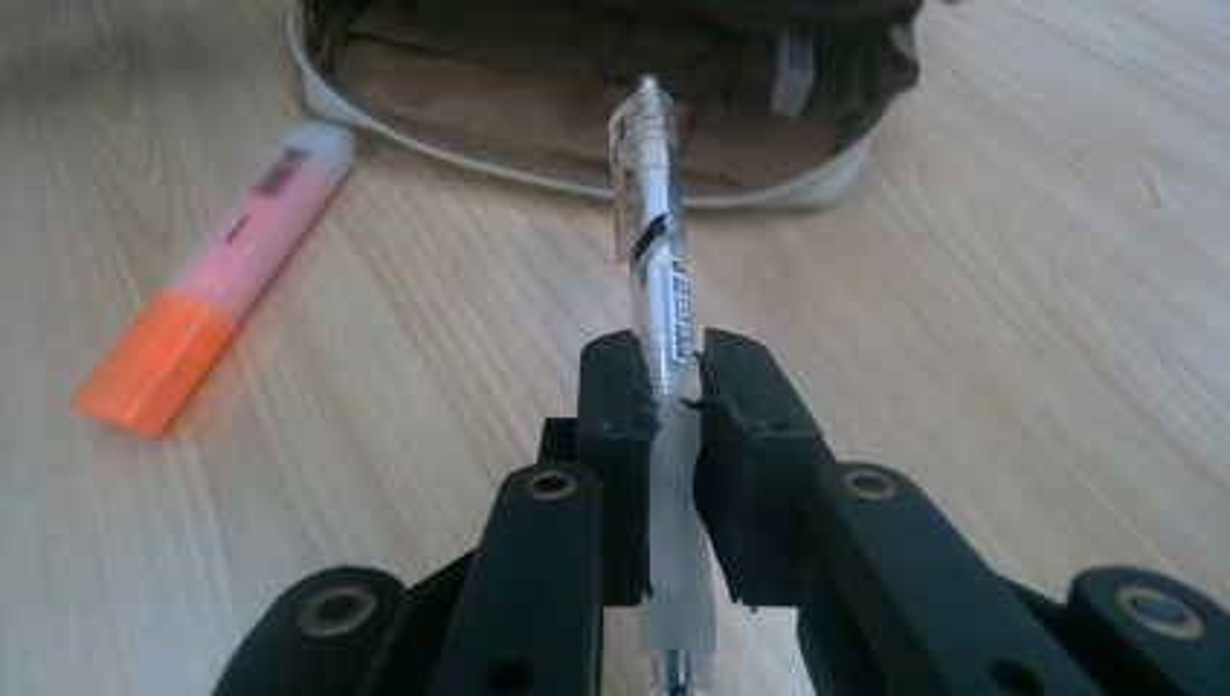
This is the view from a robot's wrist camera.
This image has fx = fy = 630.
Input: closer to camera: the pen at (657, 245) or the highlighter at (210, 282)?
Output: pen
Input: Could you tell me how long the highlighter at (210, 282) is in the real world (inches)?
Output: 4.7
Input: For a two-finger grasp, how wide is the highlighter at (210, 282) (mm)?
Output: 23
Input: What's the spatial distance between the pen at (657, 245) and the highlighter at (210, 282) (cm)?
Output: 15.0
